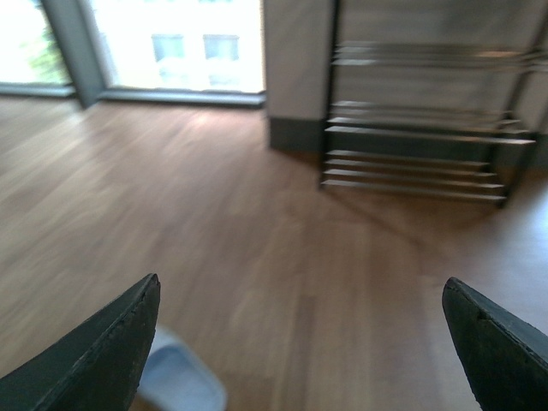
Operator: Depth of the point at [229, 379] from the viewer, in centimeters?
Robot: around 57.0 centimeters
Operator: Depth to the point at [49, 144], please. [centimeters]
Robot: around 132.7 centimeters
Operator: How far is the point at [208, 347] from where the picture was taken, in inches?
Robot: around 24.3 inches
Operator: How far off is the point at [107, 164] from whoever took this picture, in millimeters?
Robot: around 1180 millimeters
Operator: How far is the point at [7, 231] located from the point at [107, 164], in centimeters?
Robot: around 37.3 centimeters
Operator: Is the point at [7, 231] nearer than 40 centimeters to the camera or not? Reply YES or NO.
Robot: NO
